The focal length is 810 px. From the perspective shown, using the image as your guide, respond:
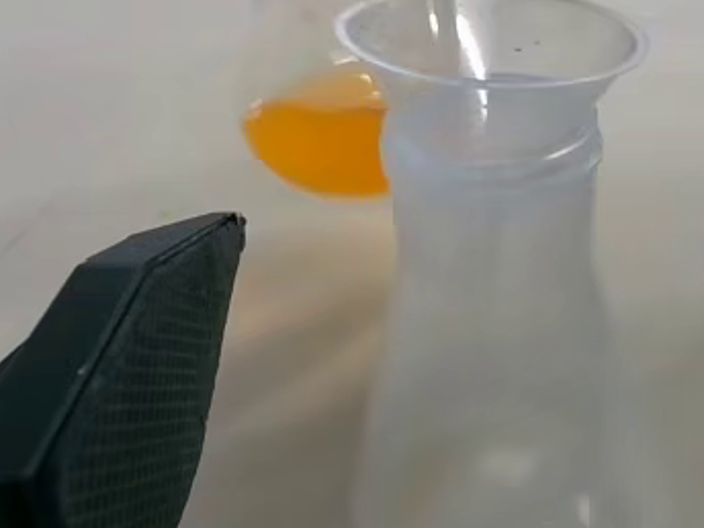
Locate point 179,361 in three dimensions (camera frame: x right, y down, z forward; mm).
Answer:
(-16, 9, 81)

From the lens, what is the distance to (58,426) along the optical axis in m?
0.062

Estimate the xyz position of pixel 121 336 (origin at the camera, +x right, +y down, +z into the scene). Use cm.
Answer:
(-1.9, 0.6, 6.9)

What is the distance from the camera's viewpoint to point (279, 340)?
0.974ft

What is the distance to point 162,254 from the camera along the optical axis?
0.081 m

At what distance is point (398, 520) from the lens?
0.227 meters

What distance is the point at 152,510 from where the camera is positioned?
0.249 feet

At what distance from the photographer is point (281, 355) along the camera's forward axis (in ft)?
0.954

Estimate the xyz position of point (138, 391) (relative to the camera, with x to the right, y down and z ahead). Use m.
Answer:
(-0.018, 0.011, 0.072)

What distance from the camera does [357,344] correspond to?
0.287 m

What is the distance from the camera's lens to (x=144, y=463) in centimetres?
7.3

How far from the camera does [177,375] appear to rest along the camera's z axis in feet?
0.265
